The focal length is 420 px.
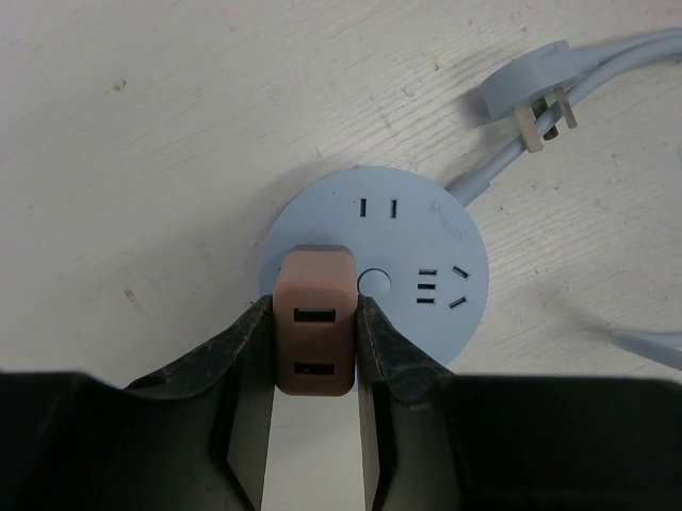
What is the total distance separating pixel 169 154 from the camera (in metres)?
0.198

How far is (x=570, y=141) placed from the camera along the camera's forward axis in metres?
0.199

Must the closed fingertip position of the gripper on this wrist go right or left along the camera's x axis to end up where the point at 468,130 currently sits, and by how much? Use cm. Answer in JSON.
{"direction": "right", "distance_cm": 6.9}

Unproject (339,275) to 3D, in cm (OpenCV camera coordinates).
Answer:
(0.2, 0.5, 13.7)

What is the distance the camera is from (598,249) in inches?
8.20

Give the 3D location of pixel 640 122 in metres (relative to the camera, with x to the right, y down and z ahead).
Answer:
(0.147, -0.065, 0.198)

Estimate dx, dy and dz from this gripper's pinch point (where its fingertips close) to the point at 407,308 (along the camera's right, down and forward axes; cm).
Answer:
(3.8, 0.5, 3.4)

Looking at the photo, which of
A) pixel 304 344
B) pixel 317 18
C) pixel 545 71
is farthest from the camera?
pixel 317 18

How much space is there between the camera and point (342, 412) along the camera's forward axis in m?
0.032

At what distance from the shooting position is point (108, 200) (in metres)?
0.201

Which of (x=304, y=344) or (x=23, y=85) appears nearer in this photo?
(x=304, y=344)

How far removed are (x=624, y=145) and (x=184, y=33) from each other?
21.4cm

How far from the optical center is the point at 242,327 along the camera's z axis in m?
0.108

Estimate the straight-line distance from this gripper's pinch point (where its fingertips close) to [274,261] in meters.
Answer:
0.041

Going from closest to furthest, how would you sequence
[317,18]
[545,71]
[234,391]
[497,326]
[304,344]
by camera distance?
[234,391]
[304,344]
[545,71]
[317,18]
[497,326]

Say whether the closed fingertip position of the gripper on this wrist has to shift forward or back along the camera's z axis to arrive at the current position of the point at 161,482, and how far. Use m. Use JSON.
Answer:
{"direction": "back", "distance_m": 0.114}

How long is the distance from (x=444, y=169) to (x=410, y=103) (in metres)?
0.035

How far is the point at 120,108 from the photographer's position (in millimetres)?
194

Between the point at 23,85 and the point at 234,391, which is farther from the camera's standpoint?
the point at 23,85

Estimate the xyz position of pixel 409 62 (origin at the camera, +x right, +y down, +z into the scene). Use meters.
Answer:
(0.035, -0.091, 0.192)

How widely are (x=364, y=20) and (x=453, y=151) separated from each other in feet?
0.236

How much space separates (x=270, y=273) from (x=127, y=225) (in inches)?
3.12

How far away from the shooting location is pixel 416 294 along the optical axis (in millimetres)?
182

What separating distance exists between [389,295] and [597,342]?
12.3 centimetres

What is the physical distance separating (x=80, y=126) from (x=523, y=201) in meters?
0.215

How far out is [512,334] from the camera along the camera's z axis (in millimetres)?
216
